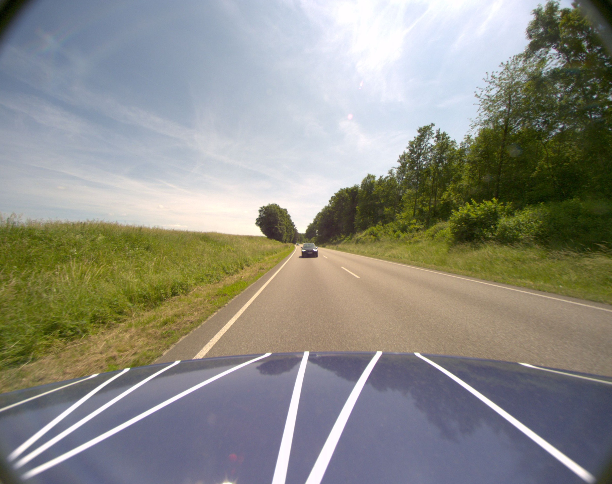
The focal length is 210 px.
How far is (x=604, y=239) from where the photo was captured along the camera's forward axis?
9.18m

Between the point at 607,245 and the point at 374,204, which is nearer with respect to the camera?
the point at 607,245

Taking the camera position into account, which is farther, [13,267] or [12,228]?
[12,228]

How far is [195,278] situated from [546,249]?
1637 centimetres

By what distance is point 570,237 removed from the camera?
10.0 m

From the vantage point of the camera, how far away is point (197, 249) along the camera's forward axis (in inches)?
561

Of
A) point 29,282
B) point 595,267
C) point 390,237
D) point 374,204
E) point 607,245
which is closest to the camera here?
point 29,282

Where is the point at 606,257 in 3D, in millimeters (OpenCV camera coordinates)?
(11812, 527, 8485)

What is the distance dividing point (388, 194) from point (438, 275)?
171 ft

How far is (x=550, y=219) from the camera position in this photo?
37.8 feet

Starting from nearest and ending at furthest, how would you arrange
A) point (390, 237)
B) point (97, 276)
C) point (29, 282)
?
1. point (29, 282)
2. point (97, 276)
3. point (390, 237)

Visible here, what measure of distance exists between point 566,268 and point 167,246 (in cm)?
1919

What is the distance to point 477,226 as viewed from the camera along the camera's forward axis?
1494cm

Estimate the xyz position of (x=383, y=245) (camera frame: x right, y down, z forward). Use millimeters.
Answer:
(10061, 211, 28219)

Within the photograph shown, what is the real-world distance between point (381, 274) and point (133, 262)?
38.2 feet

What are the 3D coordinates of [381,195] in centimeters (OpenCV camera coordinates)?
(2175, -1440, 6323)

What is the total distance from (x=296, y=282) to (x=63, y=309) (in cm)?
659

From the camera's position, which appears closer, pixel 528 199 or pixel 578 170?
pixel 578 170

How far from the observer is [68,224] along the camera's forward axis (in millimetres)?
10251

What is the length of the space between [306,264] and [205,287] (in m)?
8.73

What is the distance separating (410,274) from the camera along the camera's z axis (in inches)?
413

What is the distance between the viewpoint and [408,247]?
22464mm

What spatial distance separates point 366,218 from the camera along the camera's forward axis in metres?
68.7
